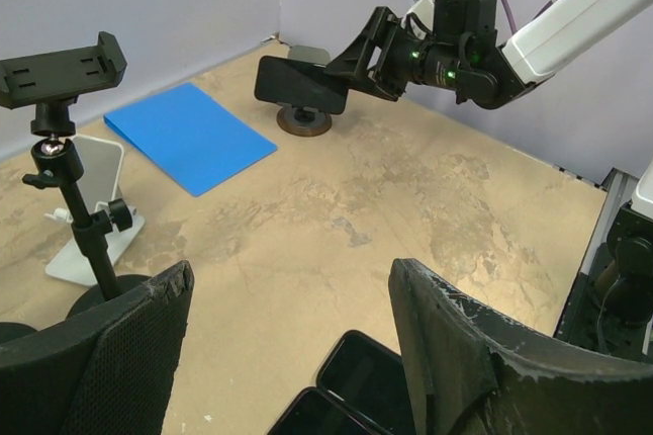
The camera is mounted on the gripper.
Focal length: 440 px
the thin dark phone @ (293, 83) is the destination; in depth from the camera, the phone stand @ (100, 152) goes farther
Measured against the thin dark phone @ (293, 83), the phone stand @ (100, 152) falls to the left in the image.
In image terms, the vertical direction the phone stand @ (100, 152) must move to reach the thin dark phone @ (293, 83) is up.
